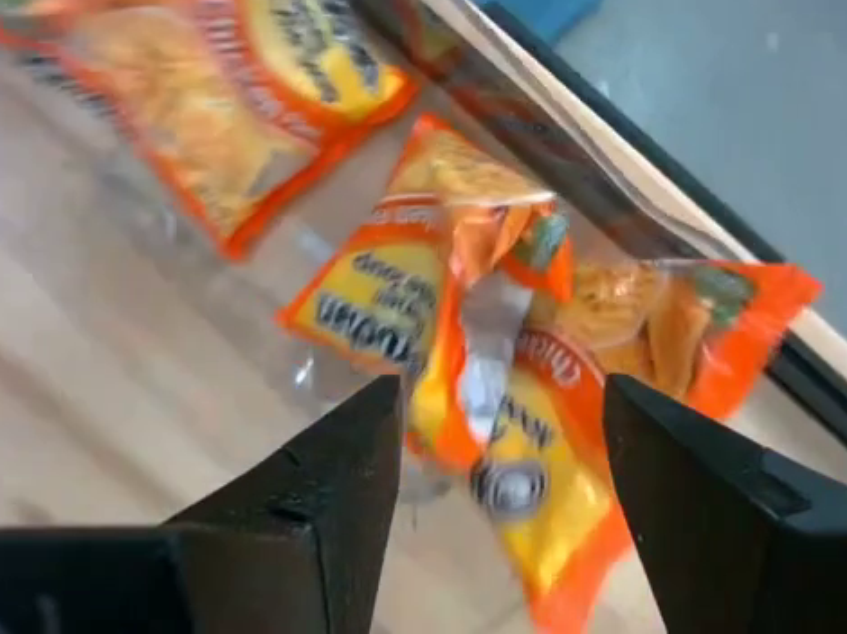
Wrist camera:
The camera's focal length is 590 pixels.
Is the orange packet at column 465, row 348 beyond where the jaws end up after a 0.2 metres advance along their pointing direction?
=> Nope
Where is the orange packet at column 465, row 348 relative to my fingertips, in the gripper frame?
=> Left: 0.009 metres, down: 0.021 metres, forward: 0.071 metres
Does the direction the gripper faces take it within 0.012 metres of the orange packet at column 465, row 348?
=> Nope
